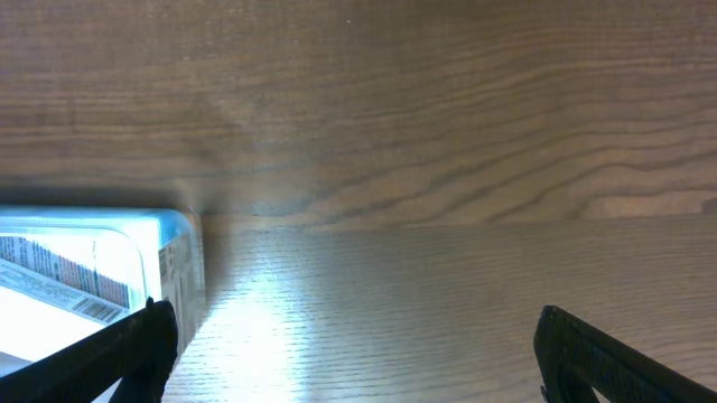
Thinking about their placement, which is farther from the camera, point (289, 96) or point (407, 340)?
point (407, 340)

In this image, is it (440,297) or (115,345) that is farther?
(440,297)

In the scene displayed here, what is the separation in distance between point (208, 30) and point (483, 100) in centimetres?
20.8

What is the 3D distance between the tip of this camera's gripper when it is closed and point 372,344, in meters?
0.229

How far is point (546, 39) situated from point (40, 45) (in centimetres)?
36.7

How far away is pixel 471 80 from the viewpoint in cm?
27.2

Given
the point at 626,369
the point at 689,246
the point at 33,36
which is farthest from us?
the point at 689,246

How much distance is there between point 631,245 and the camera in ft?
0.983

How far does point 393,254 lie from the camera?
0.294m

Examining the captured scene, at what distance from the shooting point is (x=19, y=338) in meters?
0.234

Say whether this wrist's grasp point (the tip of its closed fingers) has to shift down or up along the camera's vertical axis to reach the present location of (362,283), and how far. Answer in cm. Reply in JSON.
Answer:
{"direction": "down", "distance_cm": 3.4}

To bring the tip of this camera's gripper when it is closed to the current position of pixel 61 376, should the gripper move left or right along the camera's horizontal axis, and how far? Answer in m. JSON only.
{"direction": "left", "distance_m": 0.049}

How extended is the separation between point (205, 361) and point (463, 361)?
21.9cm

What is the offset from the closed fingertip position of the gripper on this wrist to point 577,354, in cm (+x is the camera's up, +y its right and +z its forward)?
(0.1, 4.8, -1.7)

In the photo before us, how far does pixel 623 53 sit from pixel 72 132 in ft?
1.374

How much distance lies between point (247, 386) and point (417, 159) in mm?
238

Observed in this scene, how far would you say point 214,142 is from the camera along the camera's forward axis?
273mm

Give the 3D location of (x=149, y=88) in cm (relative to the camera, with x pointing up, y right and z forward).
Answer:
(8.2, -15.1, 26.5)

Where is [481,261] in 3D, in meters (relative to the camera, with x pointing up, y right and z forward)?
(-0.050, 0.103, 0.297)

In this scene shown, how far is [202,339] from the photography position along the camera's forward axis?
0.300m

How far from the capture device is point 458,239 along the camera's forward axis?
293 millimetres

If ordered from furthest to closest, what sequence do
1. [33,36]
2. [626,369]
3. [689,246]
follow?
[689,246] → [33,36] → [626,369]

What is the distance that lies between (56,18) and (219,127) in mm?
133

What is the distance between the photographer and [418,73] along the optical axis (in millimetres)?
270

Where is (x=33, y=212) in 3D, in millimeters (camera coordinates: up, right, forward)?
(-9, -231, 258)

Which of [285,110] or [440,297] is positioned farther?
[440,297]

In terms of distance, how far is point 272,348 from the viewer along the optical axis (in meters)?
0.303
